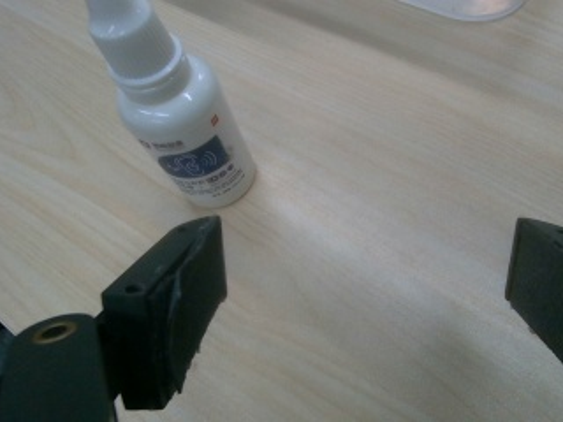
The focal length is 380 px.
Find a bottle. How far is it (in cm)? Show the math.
Position in the image: (178, 109)
Endpoints: (122, 118), (214, 77)
Size in pixels = sqrt((214 - 122)^2 + (118 - 77)^2) = 101 px
Physical size ≈ 2.7 cm
Depth = focal length * physical size / size in pixels = 380 * 2.7 / 101 = 10.2 cm
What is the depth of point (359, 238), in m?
0.138
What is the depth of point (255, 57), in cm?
18.4
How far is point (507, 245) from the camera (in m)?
0.134
